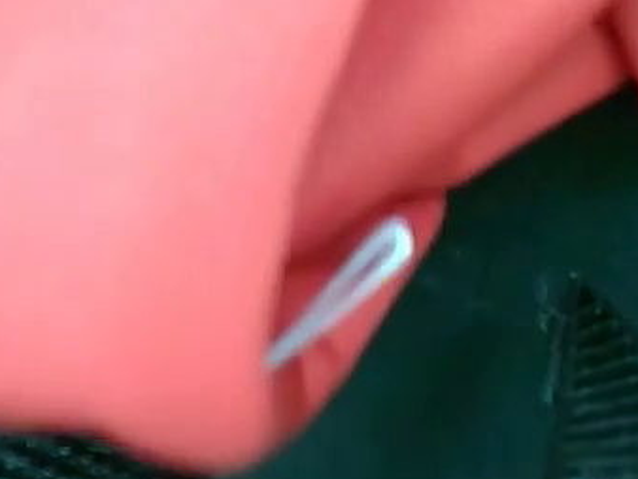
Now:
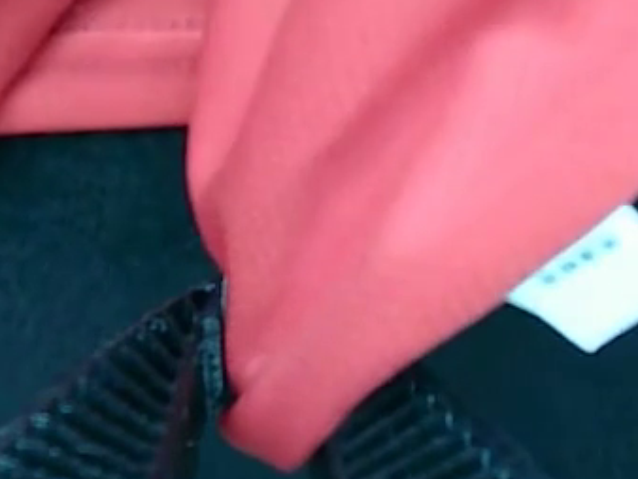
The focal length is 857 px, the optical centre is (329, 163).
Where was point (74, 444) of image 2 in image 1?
on the gripper
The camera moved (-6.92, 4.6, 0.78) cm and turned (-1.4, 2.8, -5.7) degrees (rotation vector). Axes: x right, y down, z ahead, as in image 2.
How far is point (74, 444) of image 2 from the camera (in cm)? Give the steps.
Same point in image 1: it moves with the camera, so can't triangulate
Estimated depth ≈ 8.9 cm
